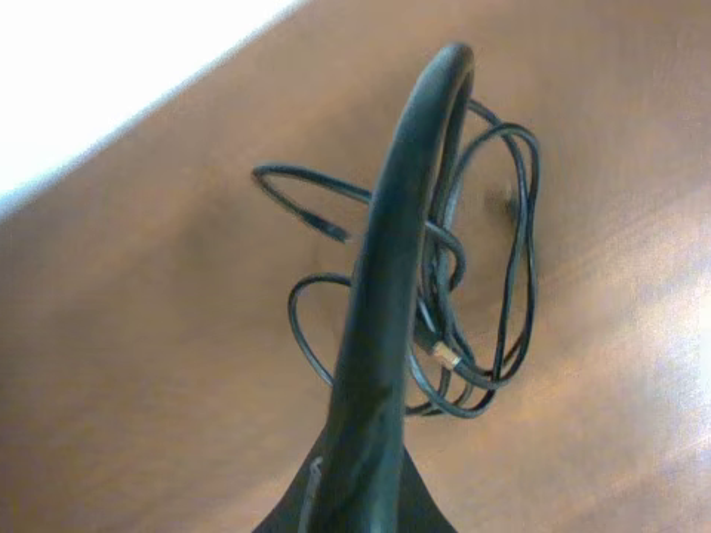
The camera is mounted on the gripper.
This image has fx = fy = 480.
Of pixel (131, 125) and pixel (594, 378), which one is farther from the camera?
1) pixel (594, 378) 2) pixel (131, 125)
Answer: 2)
How far from the camera would you say pixel (271, 341) is?
1) 482 millimetres 2) 709 millimetres 3) 1538 millimetres 4) 1045 millimetres
Answer: 1)
Give me the depth of pixel (369, 95).
1) 488 millimetres 2) 277 millimetres
Answer: 1)
Work out how far pixel (443, 335) is from the camera's viewpoint.
1) 617 millimetres 2) 434 millimetres
Answer: 2)
Calculate the distance from pixel (369, 95) to pixel (594, 378).
1) 612 millimetres 2) 1091 millimetres 3) 344 millimetres 4) 1943 millimetres
Answer: 3)
Determine whether pixel (619, 148) is located at a distance greater than 300 millimetres from the camera.
1) No 2) Yes
Answer: 2)
